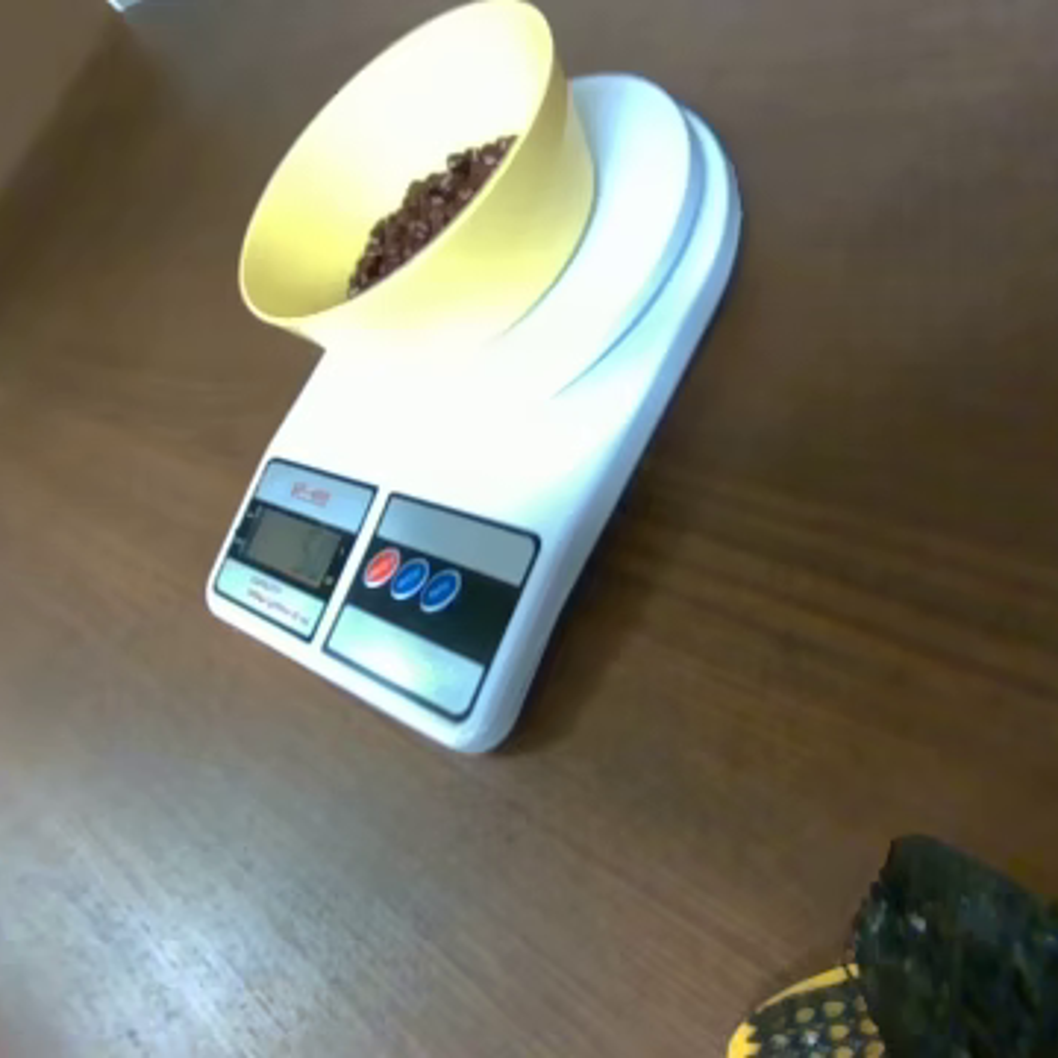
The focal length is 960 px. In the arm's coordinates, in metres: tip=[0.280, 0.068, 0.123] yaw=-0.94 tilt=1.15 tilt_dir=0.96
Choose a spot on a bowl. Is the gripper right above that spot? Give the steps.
Bowl: at (468, 83)
Spot straight below the gripper: (823, 1034)
Offset right in the picture ≈ -0.031 m
Offset up in the picture ≈ 0.271 m
Picture right, in the arm's axes = (cos(yaw), sin(yaw)) = (cos(-0.94), sin(-0.94)) = (0.590, -0.808)
Picture up, in the arm's axes = (-sin(yaw), cos(yaw)) = (0.808, 0.590)
Move = offset right * picture right + offset up * picture up = -0.031 * (0.590, -0.808) + 0.271 * (0.808, 0.590) = (0.201, 0.185) m
New position = tip + move = (0.280, 0.068) + (0.201, 0.185) = (0.481, 0.253) m
Distance to move = sqrt(0.201^2 + 0.185^2) = 0.273 m
Lined up (within 0.02 m)? 0.273 >= 0.02, so no
